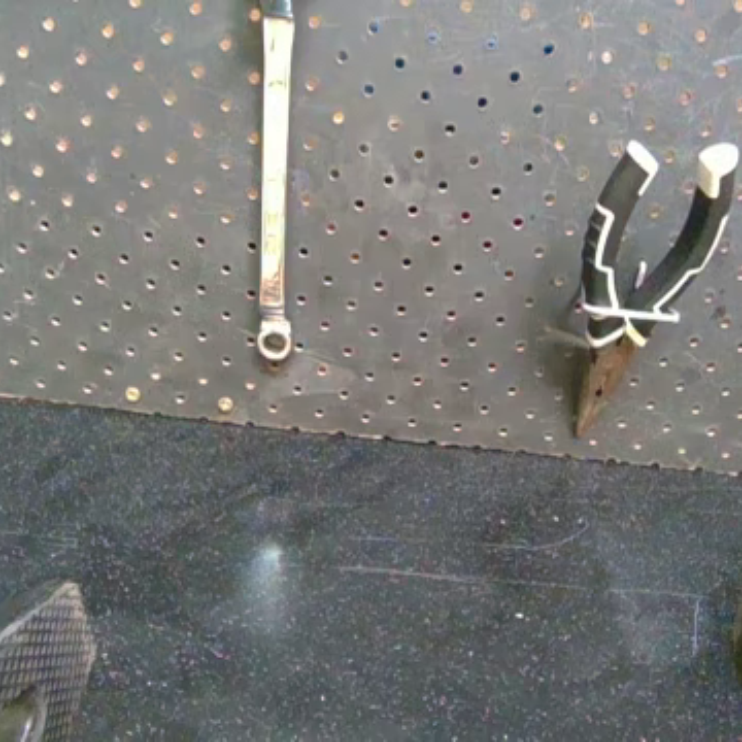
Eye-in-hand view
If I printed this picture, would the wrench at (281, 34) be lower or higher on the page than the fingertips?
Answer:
The wrench at (281, 34) is higher in the picture.
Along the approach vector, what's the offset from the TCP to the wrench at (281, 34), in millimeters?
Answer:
Estimated 249 millimeters.
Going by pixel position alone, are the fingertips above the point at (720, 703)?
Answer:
Yes.
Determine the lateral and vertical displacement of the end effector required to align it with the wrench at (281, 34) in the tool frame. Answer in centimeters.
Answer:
Shift 6.5 centimeters to the left and 7.7 centimeters up.
